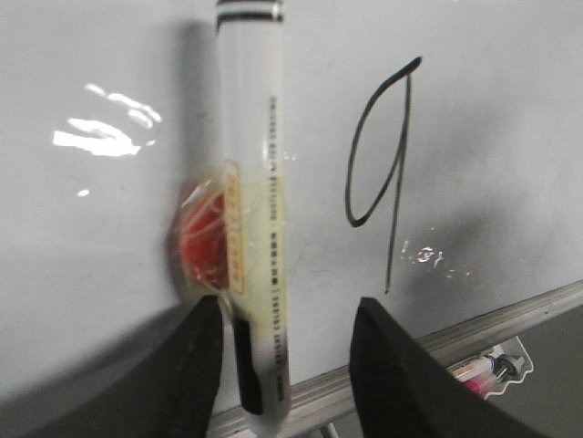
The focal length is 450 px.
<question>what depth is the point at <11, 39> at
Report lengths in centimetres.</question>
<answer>Around 9.7 centimetres.</answer>
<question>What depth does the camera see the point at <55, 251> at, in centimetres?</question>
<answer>It's 11.3 centimetres away.</answer>
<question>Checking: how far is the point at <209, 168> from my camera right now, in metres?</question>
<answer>Around 0.131 metres.</answer>
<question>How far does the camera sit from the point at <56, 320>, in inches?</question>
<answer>Roughly 4.6 inches from the viewpoint.</answer>
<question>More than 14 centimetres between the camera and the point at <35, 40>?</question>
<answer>no</answer>
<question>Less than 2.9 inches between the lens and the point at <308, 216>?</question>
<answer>no</answer>
